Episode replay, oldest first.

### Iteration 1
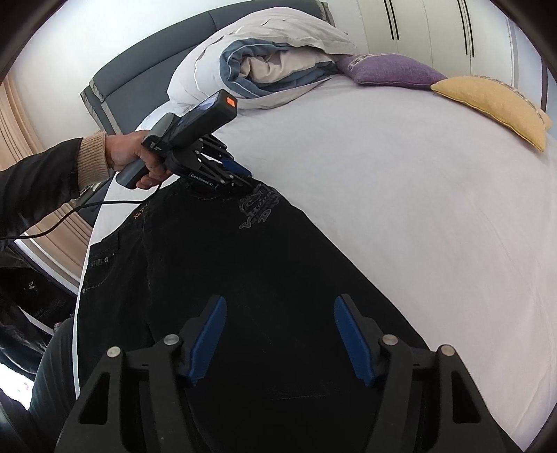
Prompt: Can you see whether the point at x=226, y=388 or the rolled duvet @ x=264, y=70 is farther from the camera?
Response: rolled duvet @ x=264, y=70

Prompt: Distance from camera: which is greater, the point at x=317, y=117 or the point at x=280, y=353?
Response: point at x=317, y=117

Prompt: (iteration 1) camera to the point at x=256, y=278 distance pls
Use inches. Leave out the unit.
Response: 7.5

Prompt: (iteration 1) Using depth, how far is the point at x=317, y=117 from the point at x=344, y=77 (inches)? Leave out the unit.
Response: 15.8


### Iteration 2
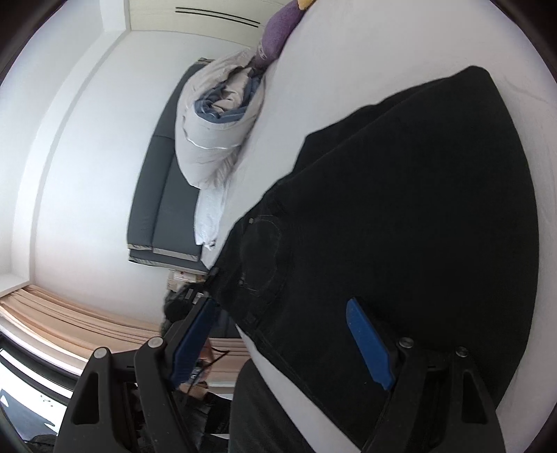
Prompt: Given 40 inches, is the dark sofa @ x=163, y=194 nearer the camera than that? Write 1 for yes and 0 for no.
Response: 0

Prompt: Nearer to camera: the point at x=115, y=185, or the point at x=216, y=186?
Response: point at x=216, y=186

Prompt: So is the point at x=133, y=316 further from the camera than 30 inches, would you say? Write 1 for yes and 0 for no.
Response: 1

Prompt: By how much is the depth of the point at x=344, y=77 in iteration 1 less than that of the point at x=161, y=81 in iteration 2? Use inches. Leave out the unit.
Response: 32.6

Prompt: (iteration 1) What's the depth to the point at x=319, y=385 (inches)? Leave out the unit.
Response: 4.7

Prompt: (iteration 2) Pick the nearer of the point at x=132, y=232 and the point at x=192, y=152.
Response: point at x=192, y=152

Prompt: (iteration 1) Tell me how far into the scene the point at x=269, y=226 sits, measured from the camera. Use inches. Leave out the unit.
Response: 8.9

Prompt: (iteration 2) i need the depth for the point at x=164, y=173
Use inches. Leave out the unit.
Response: 53.9

